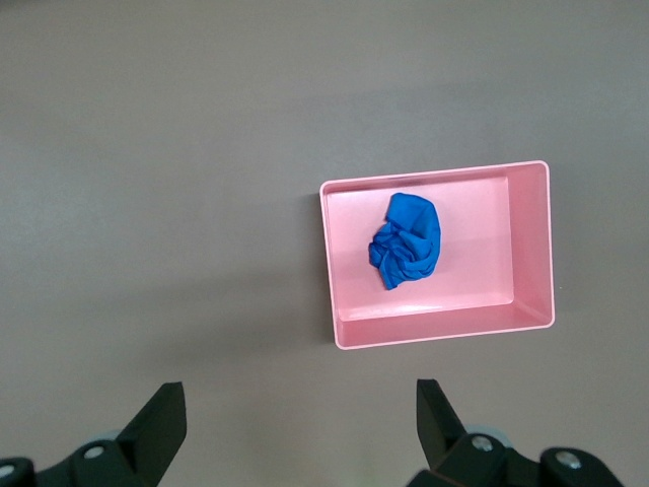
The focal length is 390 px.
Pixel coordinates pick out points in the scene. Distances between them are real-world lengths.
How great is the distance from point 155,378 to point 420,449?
0.47 meters

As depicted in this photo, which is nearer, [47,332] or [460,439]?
[460,439]

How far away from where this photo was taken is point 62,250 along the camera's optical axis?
0.64m

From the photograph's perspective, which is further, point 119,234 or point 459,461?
point 119,234

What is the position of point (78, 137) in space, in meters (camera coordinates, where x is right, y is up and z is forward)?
(-0.393, 0.170, 0.615)

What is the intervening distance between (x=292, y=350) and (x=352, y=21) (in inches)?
21.03

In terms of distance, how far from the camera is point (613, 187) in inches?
25.07

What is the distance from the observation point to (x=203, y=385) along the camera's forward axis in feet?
2.18

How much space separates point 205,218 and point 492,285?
485mm

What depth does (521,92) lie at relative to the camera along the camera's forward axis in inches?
24.30

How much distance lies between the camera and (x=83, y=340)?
2.141 ft

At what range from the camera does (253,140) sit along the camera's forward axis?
0.62m

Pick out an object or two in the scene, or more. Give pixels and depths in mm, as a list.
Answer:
- wad [409,239]: 586 mm

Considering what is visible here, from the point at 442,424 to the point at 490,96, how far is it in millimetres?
620

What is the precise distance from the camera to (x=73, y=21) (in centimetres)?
59.5

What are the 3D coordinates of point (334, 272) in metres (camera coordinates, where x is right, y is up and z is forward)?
(0.012, -0.045, 0.645)

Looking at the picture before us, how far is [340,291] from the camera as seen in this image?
0.65 meters
